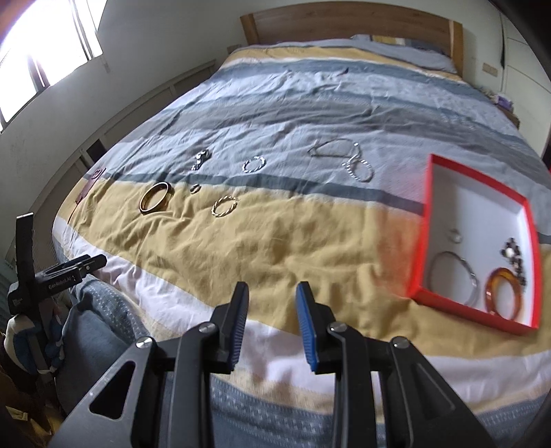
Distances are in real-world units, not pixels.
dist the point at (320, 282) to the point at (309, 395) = 10.8 cm.
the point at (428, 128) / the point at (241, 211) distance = 43.3 cm.
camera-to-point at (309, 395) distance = 13.7 cm.
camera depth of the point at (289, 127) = 39.4 cm.
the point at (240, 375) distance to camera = 15.5 cm.
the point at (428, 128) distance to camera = 32.5 cm.
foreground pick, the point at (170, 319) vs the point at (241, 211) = The point at (170, 319).
